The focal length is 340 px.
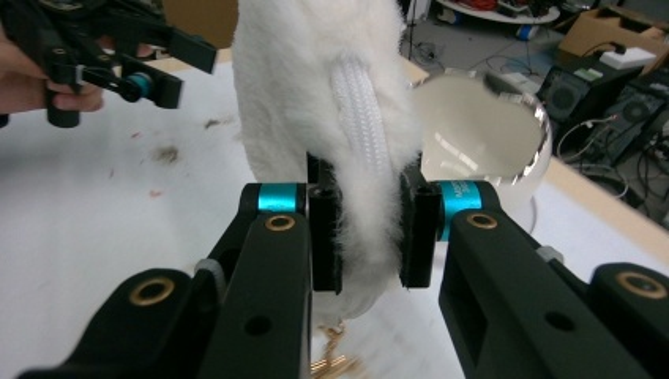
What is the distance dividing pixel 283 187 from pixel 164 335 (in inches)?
1.92

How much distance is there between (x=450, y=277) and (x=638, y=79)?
1.735 meters

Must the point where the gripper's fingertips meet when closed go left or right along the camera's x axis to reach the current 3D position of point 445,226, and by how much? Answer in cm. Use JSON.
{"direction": "right", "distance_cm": 2.0}

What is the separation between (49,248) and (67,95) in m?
0.121

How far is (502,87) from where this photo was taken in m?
0.266

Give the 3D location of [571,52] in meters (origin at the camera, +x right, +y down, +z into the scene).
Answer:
(1.530, -0.875, 2.188)

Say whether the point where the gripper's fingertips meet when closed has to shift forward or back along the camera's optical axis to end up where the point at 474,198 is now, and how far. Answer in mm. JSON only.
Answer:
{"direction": "back", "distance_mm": 24}

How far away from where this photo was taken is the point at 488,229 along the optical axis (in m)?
0.072

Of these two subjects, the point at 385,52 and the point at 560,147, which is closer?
the point at 385,52

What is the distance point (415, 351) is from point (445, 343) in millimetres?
22

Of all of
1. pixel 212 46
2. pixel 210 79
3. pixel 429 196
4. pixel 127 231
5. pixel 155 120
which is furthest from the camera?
pixel 210 79

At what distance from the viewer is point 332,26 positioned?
0.098 meters

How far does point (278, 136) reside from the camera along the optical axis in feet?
0.409

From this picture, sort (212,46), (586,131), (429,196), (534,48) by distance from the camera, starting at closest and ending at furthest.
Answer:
(429,196), (212,46), (586,131), (534,48)

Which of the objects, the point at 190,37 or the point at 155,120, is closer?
the point at 190,37

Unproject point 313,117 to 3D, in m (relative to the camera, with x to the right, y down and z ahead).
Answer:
(-0.006, -0.021, 0.099)

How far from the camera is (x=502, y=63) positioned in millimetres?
2187

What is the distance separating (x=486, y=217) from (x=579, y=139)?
1.679m

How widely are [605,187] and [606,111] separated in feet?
1.017

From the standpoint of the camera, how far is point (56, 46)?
0.210 metres

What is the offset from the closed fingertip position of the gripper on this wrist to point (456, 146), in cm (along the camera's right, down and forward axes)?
(10.1, -4.5, 19.6)

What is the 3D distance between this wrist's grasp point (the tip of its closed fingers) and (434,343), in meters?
0.167

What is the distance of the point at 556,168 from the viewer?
1.299ft

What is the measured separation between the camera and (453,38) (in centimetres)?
242.8

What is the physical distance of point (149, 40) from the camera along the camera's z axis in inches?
10.85

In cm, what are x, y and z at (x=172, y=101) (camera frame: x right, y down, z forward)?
(-11.3, -6.1, 23.9)

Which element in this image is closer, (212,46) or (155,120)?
(212,46)
